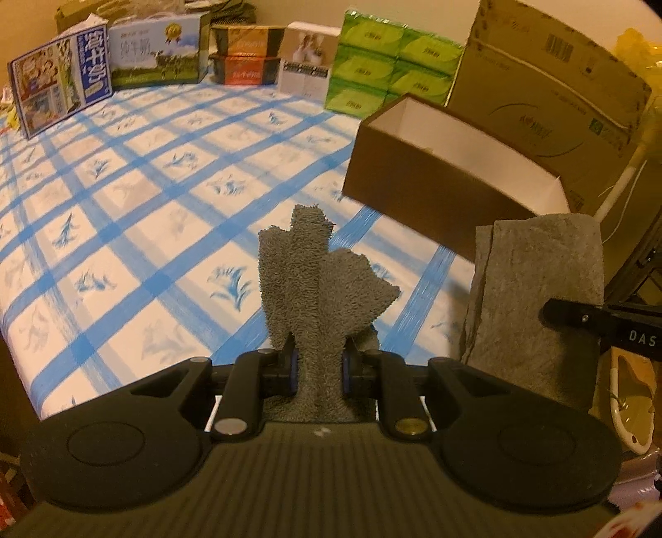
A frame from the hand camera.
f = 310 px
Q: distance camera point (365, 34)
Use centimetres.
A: 52.4
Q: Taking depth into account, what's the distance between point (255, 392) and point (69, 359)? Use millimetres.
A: 282
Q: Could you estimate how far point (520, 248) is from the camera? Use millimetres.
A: 239
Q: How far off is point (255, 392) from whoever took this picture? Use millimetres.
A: 75
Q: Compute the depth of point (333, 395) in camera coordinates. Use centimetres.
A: 11.0
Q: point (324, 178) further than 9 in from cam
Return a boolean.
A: true
